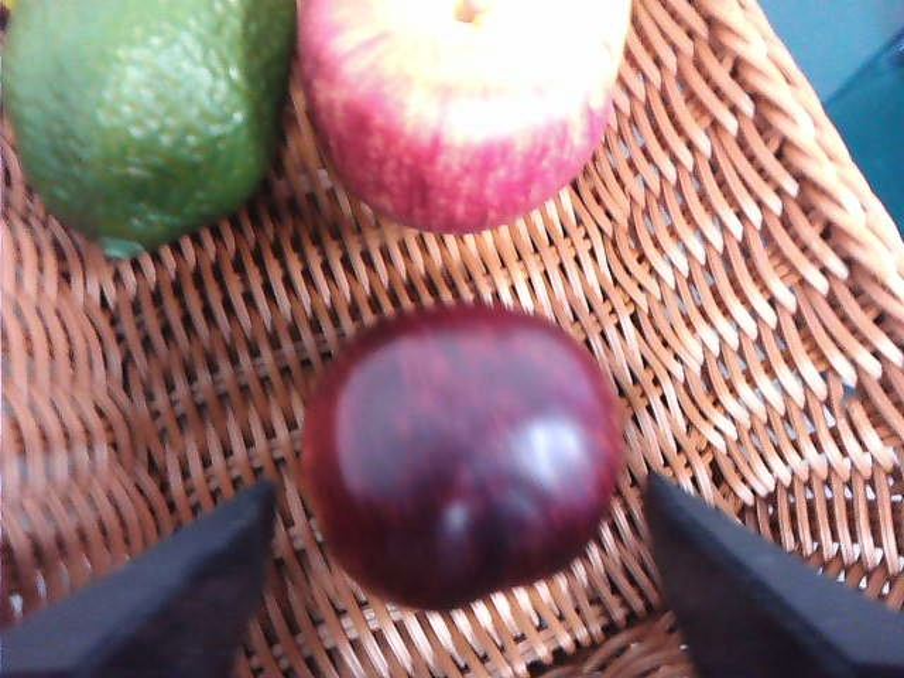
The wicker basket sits 15.6cm from the camera.
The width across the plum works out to 5.7cm.
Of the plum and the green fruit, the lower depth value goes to the plum.
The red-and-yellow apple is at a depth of 11.9cm.
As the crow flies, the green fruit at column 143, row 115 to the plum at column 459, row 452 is 9.1cm.
